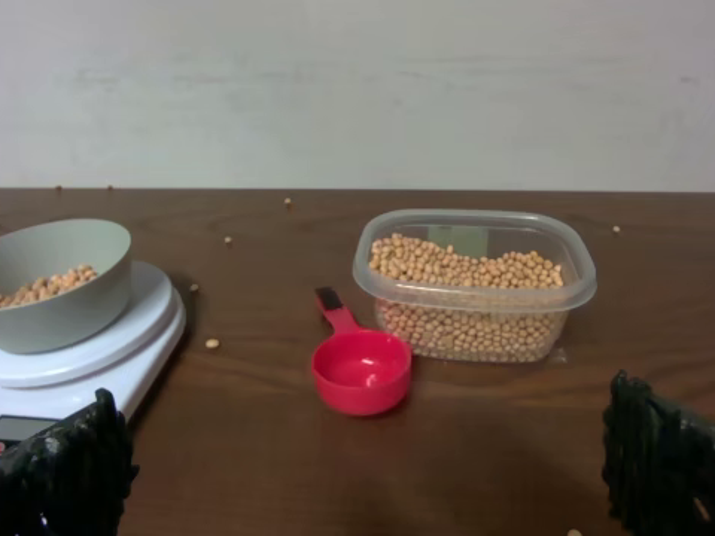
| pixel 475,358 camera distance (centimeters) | 33.7 |
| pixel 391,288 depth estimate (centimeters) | 30.5 |
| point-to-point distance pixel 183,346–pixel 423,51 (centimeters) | 39.7 |
